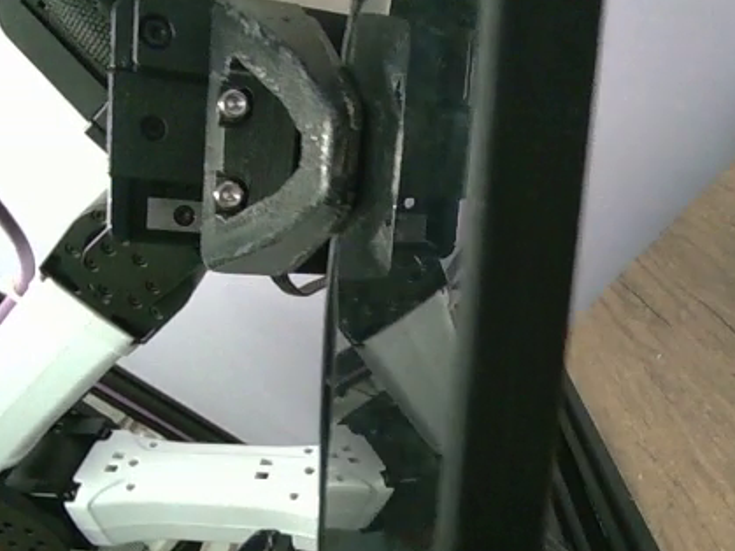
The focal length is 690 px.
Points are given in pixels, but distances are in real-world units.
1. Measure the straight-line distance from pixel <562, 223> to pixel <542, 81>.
0.014 meters.
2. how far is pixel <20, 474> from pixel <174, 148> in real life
0.331 meters.
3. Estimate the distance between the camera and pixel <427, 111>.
0.089 meters.
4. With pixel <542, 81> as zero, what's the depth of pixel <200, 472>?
0.354 meters.
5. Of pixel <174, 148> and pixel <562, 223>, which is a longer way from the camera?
Pixel <174, 148>.
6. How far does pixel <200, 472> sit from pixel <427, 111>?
0.377 meters.
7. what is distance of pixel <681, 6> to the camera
0.590 meters.
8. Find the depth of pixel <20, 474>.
0.422 meters.
